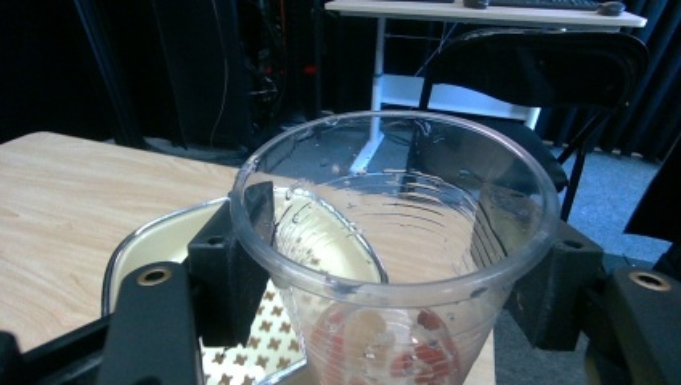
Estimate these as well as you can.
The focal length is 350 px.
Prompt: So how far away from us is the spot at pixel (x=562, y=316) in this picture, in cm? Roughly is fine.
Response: approx. 7 cm

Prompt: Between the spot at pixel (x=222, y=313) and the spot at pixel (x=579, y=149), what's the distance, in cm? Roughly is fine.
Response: approx. 106 cm

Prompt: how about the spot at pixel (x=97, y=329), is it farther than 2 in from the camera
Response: yes

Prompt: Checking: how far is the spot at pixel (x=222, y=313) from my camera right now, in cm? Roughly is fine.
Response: approx. 7 cm

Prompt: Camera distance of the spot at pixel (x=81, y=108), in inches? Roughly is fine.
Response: approx. 56 in

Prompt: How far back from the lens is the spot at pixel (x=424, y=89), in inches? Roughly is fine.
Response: approx. 31 in

